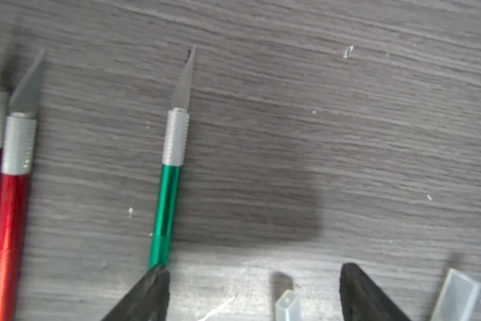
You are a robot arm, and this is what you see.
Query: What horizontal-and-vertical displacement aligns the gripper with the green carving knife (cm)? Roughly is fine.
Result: left by 3 and up by 2
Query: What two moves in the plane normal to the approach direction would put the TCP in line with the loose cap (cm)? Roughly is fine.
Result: right by 2 and down by 2
